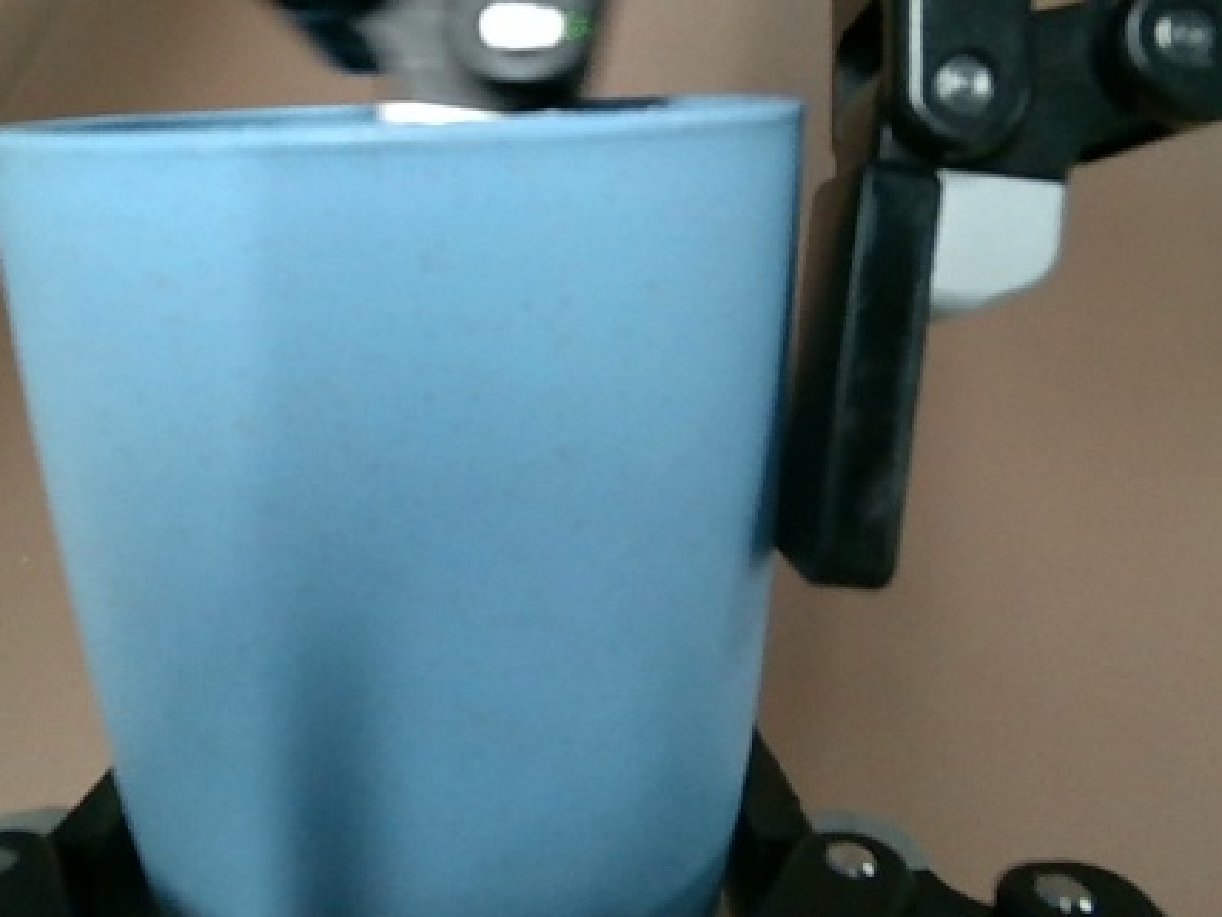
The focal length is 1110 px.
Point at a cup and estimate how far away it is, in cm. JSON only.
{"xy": [400, 402], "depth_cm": 8.1}
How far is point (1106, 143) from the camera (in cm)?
10.8
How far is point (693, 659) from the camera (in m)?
0.10
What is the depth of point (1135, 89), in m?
0.10
